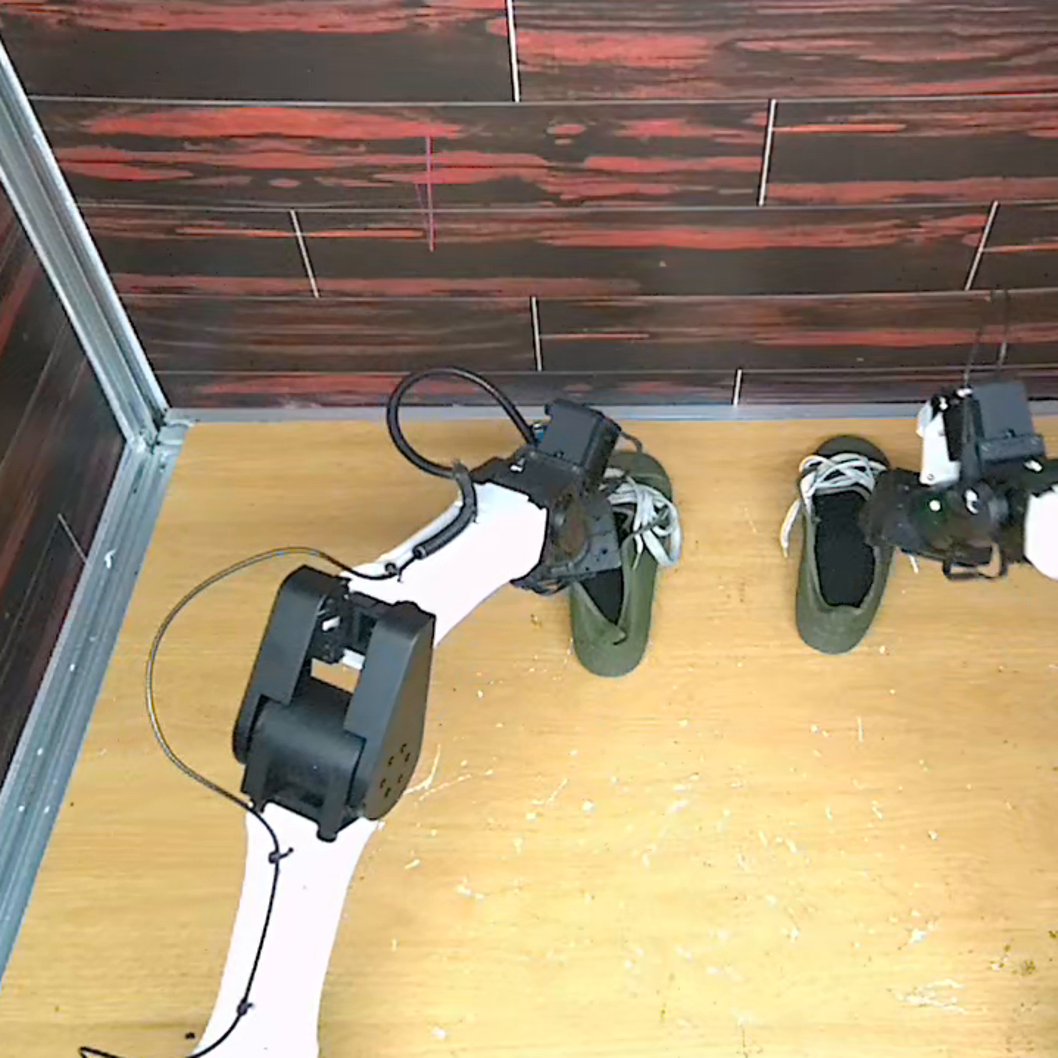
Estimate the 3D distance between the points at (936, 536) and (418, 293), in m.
0.577
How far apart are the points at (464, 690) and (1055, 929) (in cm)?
54.0
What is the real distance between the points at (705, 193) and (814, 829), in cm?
58.6
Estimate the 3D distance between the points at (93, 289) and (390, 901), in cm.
67.7
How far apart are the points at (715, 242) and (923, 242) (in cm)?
20.9
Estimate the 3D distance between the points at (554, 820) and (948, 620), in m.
0.426
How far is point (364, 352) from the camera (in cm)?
118.1
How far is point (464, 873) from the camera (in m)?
0.898
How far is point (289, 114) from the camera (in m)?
0.961
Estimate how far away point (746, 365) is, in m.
1.207
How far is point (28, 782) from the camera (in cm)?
99.2
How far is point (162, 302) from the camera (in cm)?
113.2
